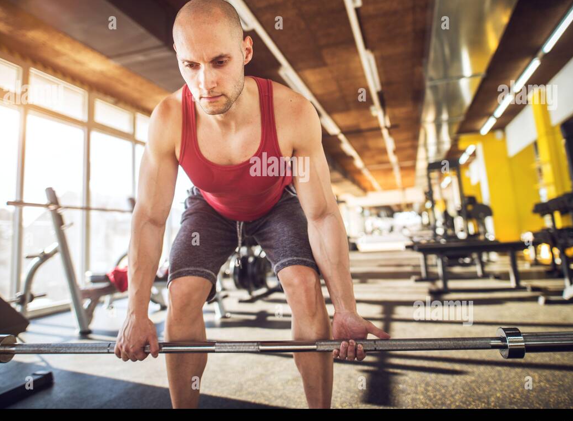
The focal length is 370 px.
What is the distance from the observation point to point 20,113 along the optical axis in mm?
4260

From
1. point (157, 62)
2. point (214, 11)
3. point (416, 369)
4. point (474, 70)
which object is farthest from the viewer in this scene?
point (474, 70)

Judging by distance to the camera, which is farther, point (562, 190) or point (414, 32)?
point (562, 190)

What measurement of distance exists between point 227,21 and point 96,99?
528 cm

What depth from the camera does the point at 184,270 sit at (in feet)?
3.82

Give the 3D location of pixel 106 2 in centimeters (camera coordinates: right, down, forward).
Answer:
(-145, -168, 291)

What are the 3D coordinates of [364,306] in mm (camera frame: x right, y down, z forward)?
(726, 898, 3567)

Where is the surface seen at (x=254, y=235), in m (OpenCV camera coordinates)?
(-0.12, 0.09, 1.37)

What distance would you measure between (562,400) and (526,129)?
310 inches

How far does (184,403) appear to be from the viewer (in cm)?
114

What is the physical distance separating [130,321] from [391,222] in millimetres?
26864

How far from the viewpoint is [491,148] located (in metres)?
9.27

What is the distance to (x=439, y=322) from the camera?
9.13 ft

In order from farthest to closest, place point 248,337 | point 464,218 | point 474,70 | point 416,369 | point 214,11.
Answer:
point 464,218 → point 474,70 → point 248,337 → point 416,369 → point 214,11

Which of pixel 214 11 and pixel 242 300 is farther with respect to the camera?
pixel 242 300

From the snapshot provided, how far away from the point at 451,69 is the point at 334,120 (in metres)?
3.04

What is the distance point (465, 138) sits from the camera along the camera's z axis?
31.2 feet

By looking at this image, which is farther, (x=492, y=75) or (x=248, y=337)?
(x=492, y=75)

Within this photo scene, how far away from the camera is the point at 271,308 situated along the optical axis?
387cm

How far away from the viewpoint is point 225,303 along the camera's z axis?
14.3ft

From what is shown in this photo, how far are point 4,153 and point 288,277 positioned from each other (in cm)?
439

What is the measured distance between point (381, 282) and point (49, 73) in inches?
202

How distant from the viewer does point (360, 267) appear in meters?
7.23
